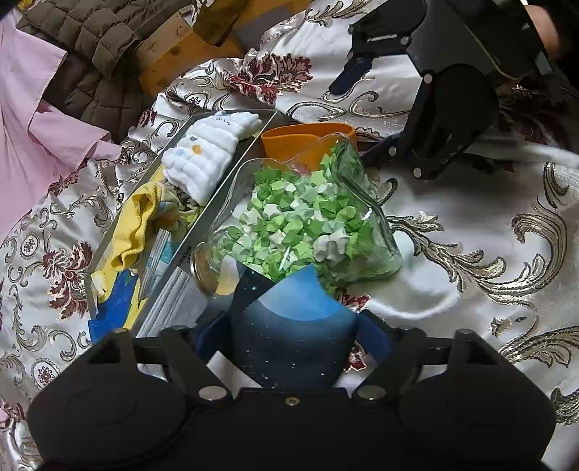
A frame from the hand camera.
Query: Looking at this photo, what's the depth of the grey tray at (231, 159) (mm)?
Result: Roughly 268 mm.
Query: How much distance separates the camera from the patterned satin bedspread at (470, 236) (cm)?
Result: Roughly 15.8 cm.
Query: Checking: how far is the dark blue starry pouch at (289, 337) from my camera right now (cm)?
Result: About 14.2 cm from the camera.
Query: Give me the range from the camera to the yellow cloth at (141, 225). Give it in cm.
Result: Roughly 22.2 cm from the viewpoint.
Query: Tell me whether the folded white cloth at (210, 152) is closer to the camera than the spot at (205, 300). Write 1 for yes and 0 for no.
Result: 0
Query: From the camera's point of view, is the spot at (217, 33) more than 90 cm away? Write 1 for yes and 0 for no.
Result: 0
